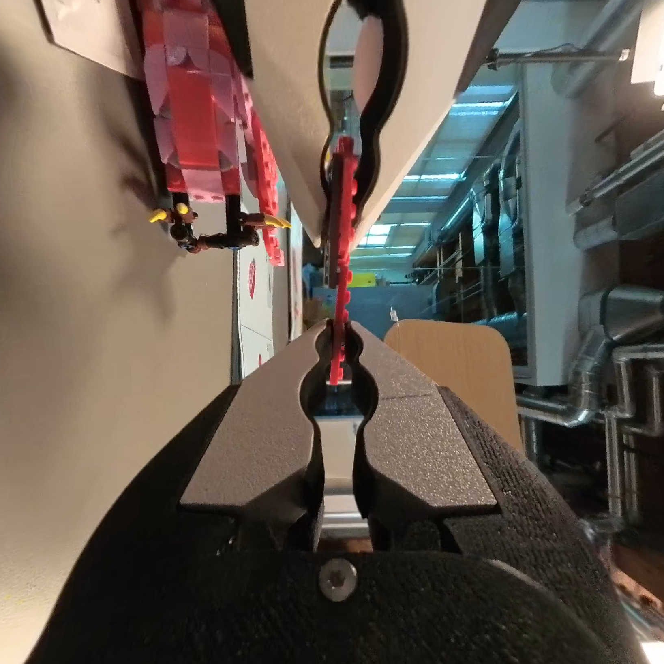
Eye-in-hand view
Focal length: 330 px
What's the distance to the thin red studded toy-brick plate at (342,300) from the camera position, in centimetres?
13.2
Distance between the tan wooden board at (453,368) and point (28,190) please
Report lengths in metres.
0.521
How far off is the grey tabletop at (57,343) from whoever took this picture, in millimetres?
97
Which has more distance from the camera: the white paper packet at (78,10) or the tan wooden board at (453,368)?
tan wooden board
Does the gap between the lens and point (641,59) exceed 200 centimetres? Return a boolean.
false
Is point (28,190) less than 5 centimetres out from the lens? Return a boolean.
false
